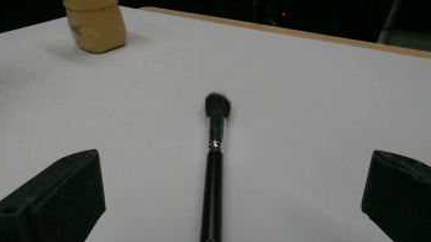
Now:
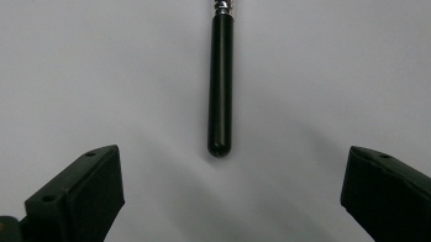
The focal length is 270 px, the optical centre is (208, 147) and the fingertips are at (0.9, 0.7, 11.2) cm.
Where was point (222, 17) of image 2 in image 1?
[214, 152]
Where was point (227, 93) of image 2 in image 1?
[217, 200]
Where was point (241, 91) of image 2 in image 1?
[231, 204]
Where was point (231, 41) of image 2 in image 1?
[221, 167]
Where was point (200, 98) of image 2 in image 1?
[194, 212]
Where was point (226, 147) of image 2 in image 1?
out of view
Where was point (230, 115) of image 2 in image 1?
[220, 217]
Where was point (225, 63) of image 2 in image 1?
[215, 180]
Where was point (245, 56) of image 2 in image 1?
[233, 179]
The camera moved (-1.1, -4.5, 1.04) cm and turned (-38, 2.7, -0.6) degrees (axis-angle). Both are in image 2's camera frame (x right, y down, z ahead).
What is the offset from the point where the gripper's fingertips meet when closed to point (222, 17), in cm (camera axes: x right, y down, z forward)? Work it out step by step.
Same point in image 1: (214, 152)
Lens distortion: small
Without the rotation = (214, 152) rotated by (38, -2.7, 0.6) degrees = (202, -56)
Shift in y = -56 - 17 = -73 px
Pixels from centre = -56 - 147 = -203 px
Depth = (focal length * move down - pixels from centre * move ahead) / shift = (270 * (-4.5) - (-203) * 1.04) / (-73) = (-1215 - (-211.12)) / (-73) = -1003.88 / (-73) = 13.8 cm
Right of the camera = (x - centre x) * depth / focal length = (222 - 208) * 13.8 / 270 = 0.7 cm
Down from the camera = (y - centre y) * depth / focal length = (17 - 147) * 13.8 / 270 = -6.6 cm
Offset = (right, down, depth) - fingertips = (0.7, -6.6, 13.8) - (0.9, 0.7, 11.2) = (-0.2, -7.3, 2.6) cm
Between the fingers? no
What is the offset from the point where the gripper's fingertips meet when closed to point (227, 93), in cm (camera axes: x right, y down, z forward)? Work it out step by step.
Same point in image 1: (217, 200)
Lens distortion: small
Without the rotation = (217, 200) rotated by (38, -2.7, 0.6) degrees = (204, 10)
Shift in y = 10 - 93 = -83 px
Pixels from centre = 10 - 147 = -137 px
Depth = (focal length * move down - pixels from centre * move ahead) / shift = (270 * (-4.5) - (-137) * 1.04) / (-83) = (-1215 - (-142.48)) / (-83) = -1072.52 / (-83) = 12.9 cm
Right of the camera = (x - centre x) * depth / focal length = (227 - 208) * 12.9 / 270 = 0.9 cm
Down from the camera = (y - centre y) * depth / focal length = (93 - 147) * 12.9 / 270 = -2.6 cm
Offset = (right, down, depth) - fingertips = (0.9, -2.6, 12.9) - (0.9, 0.7, 11.2) = (0.0, -3.3, 1.7) cm
Between the fingers? no
